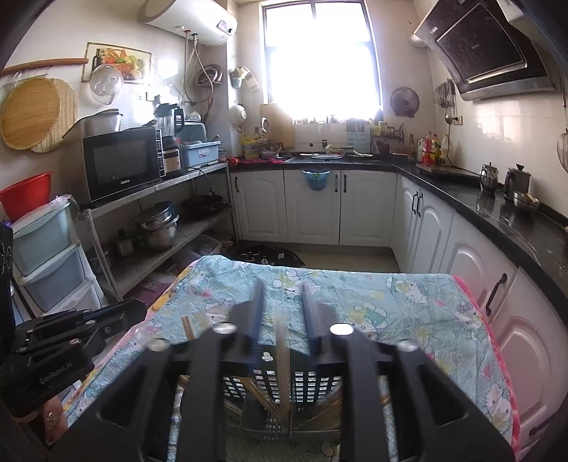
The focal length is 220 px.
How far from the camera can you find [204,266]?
0.591m

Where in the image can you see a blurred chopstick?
(283,359)

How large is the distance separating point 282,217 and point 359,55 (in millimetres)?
1771

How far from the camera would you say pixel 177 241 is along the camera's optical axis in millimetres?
1134

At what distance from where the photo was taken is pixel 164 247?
3.384 ft

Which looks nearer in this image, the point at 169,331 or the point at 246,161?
the point at 169,331

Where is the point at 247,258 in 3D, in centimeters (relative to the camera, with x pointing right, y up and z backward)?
(-26.9, -19.5, -167.1)

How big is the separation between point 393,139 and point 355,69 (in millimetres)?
795

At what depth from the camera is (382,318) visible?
1.241 ft

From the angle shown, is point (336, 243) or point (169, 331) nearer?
point (169, 331)

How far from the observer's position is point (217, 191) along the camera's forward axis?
1.676m

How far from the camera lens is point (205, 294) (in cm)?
49.3

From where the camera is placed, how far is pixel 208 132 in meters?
1.725

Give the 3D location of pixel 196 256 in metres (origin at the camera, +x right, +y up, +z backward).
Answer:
(-0.532, -0.138, -1.270)

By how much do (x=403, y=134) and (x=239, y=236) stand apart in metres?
1.722

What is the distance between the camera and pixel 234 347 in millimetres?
72

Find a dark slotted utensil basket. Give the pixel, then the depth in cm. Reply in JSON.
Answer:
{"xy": [305, 382], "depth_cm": 20.2}

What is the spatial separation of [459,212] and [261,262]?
4.426 ft
